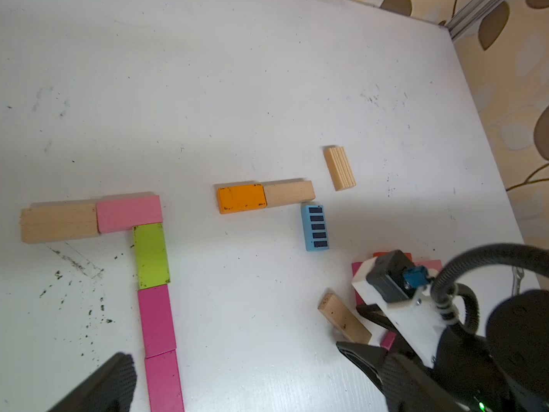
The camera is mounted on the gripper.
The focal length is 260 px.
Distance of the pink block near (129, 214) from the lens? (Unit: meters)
~0.263 meters.
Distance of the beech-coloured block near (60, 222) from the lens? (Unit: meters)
~0.241 meters.
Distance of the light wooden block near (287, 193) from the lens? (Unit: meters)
~0.337 meters.
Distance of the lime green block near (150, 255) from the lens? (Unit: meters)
~0.262 meters.
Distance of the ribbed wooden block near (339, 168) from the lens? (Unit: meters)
~0.377 meters.
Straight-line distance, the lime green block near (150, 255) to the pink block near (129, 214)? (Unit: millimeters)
~45 millimeters.
